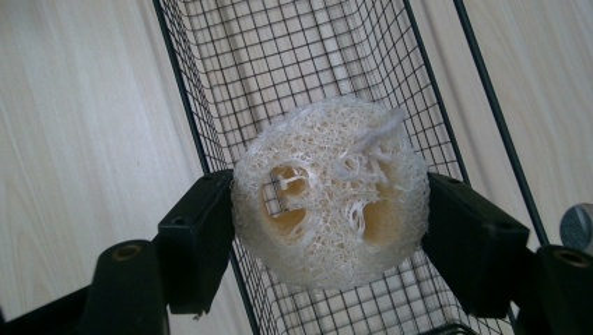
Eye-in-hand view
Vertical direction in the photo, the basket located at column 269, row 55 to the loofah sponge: down.
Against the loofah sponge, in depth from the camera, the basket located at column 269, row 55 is farther.
